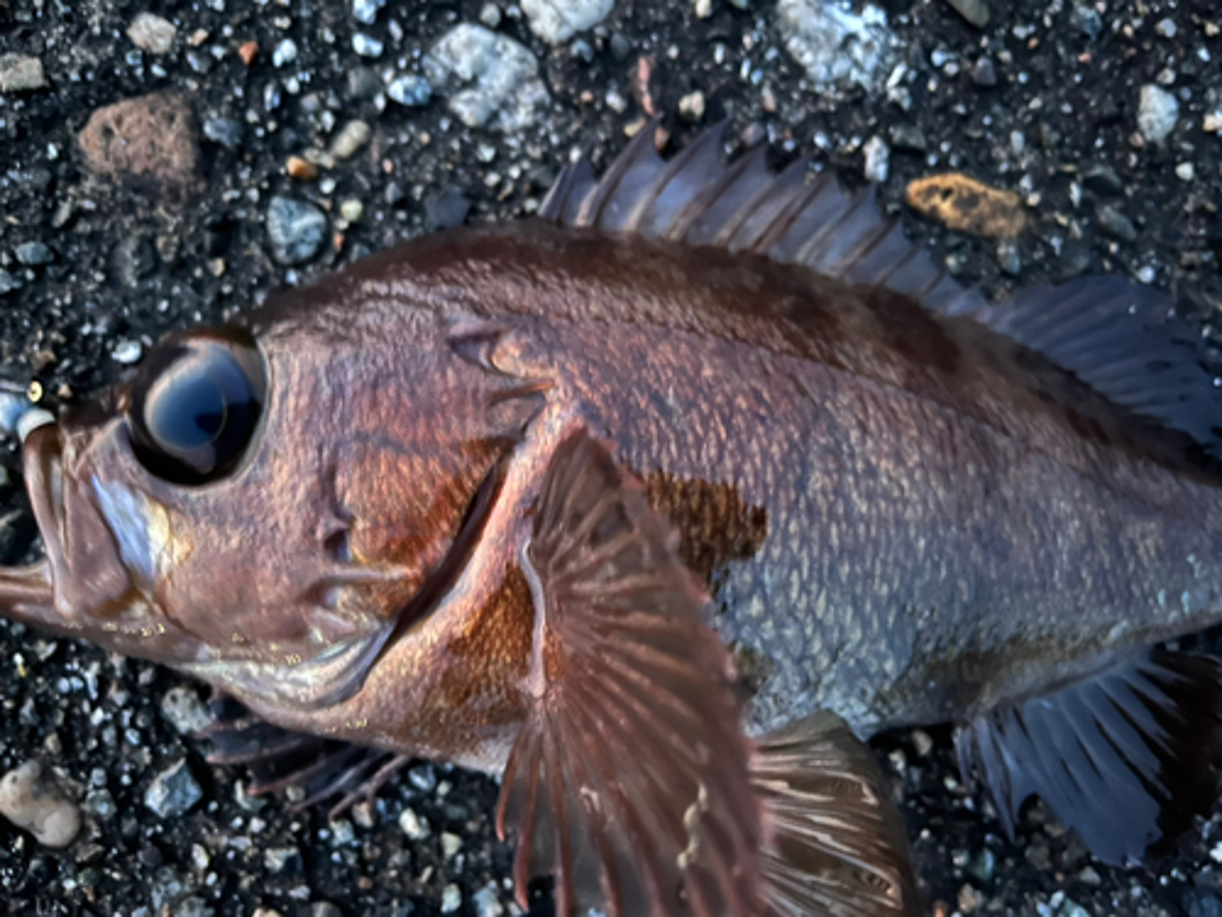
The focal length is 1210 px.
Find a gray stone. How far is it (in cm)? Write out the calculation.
Position in the image: (487, 77)
Edge pixels: (436, 42), (536, 113)
Apparent size = sqrt((536 - 436)^2 + (113 - 42)^2) = 123 px
Real size ≈ 1.6 cm
Depth = focal length * real size / apparent size = 1210 * 1.6 / 123 = 15.7 cm
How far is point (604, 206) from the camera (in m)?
0.13
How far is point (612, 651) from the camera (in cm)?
11.3
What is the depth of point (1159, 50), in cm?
16.7
